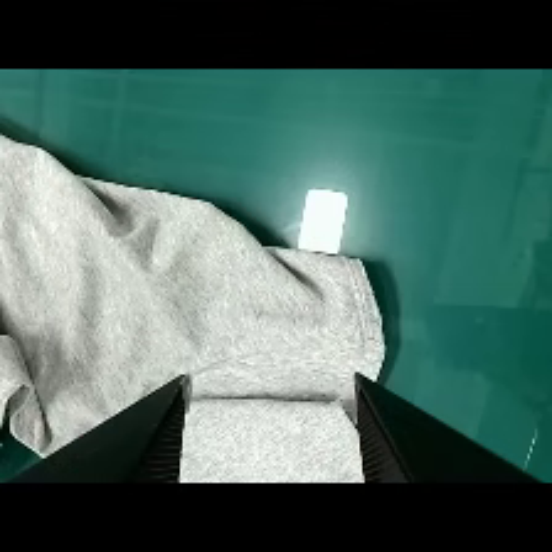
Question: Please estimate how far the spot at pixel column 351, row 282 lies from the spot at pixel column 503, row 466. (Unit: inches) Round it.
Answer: Roughly 7 inches.

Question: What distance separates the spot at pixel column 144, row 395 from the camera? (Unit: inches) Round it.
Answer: Roughly 14 inches.

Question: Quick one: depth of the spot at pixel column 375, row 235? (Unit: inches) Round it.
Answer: Roughly 12 inches.

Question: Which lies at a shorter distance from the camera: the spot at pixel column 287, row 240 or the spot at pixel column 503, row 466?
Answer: The spot at pixel column 503, row 466.

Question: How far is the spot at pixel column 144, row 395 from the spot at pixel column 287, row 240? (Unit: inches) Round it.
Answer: Roughly 5 inches.

